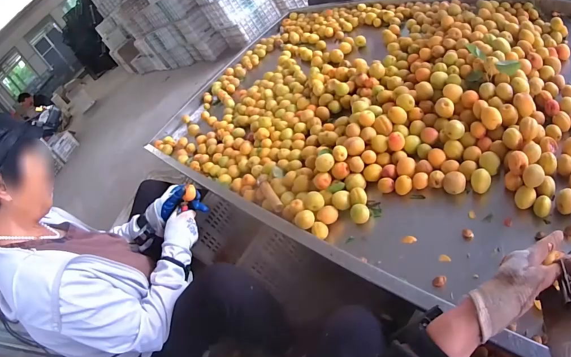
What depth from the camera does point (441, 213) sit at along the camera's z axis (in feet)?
2.006

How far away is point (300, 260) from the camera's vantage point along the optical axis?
3.420ft

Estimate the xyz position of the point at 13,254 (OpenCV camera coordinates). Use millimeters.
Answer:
(-498, 143, 483)

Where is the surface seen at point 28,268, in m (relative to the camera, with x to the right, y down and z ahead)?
(-0.462, 0.166, 0.488)

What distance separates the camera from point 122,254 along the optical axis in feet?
2.556

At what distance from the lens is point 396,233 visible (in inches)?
25.10

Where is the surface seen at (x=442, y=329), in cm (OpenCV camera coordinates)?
(15.1, 14.6, 28.8)

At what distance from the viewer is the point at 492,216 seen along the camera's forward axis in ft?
1.792

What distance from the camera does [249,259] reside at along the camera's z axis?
103.7 centimetres

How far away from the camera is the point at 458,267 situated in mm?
528

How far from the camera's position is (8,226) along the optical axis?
53.7cm

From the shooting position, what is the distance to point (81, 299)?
557mm
